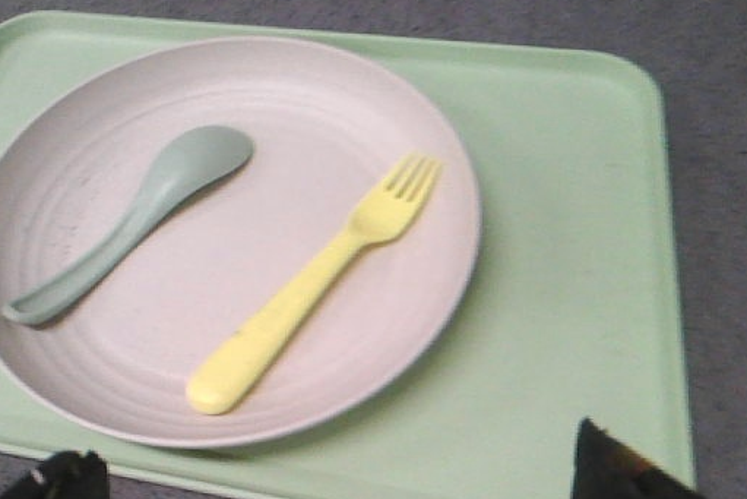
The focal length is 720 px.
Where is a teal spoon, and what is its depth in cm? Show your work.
Pixel: (135, 215)
Endpoints: (8, 318), (236, 130)
Apparent size = √((236 - 8)² + (318 - 130)²) = 296 px
Physical size ≈ 14.2 cm
Distance = focal length · physical size / apparent size = 720 · 14.2 / 296 = 34.5 cm
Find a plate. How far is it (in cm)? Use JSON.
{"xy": [76, 186], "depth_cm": 36.1}
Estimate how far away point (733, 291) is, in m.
0.313
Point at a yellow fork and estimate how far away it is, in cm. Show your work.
Pixel: (309, 280)
Endpoints: (196, 409), (436, 159)
Apparent size = √((436 - 196)² + (409 - 159)²) = 347 px
Physical size ≈ 16.0 cm
Distance = focal length · physical size / apparent size = 720 · 16.0 / 347 = 33.2 cm
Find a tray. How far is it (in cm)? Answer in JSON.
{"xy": [557, 259], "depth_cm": 32.6}
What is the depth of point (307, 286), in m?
0.314
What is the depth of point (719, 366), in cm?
29.4
